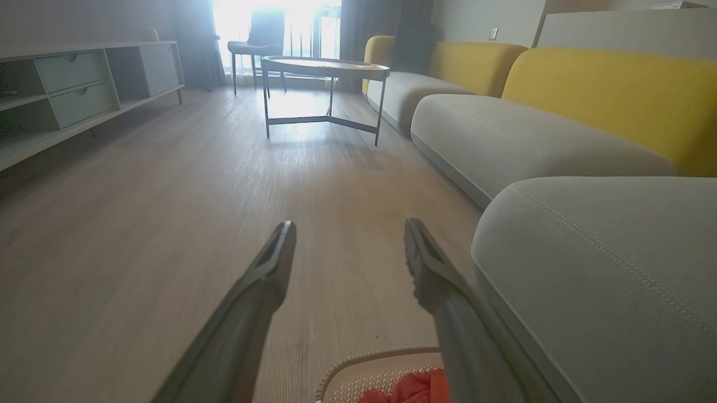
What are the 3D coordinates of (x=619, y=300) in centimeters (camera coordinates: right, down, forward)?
(39.3, 16.2, 39.1)

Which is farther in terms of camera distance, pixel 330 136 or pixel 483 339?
pixel 330 136

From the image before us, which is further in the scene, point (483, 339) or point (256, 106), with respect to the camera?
point (256, 106)

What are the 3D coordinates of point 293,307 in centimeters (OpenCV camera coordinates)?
(-15.5, 28.4, 67.1)

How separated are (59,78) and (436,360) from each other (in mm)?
1663

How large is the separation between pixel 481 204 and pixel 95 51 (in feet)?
6.170

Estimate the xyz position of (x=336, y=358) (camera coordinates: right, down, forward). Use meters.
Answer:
(-0.042, 0.348, 0.567)

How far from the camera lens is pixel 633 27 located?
140.4 cm

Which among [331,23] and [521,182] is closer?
[521,182]

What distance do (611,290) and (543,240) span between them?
135 millimetres

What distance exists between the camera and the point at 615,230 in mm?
445

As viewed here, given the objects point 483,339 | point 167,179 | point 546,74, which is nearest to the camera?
point 483,339

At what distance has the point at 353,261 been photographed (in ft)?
2.699

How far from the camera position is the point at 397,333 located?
2.063ft

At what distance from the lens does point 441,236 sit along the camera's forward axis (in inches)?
37.79

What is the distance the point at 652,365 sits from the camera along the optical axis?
1.118ft

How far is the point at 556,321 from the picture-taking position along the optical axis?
484 millimetres

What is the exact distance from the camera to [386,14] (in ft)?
10.561

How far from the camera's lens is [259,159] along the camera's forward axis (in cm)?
141.5

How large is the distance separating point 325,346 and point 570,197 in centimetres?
59.5

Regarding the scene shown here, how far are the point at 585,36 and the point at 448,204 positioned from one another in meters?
1.557

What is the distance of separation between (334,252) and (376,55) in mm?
2410

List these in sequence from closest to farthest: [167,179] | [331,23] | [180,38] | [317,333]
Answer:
[317,333] < [167,179] < [180,38] < [331,23]
